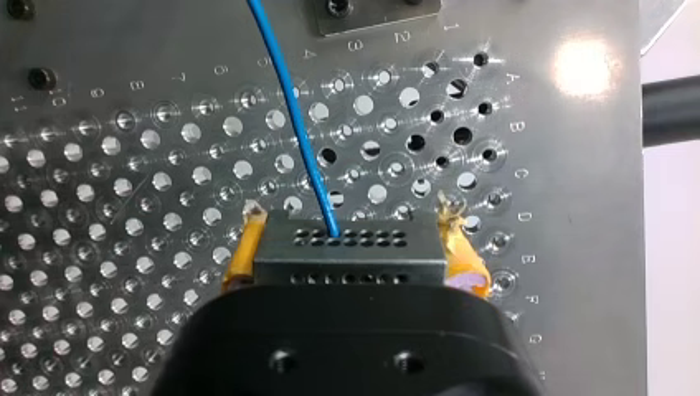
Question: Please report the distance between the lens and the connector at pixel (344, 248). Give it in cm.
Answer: 11.5 centimeters

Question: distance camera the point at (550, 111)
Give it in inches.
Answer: 8.2 inches

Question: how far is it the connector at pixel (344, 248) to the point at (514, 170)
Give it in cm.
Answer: 12.8 centimeters

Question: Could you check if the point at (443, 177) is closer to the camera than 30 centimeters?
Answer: yes

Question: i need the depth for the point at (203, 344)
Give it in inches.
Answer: 3.1 inches

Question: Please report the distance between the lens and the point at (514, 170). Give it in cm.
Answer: 21.7 centimeters

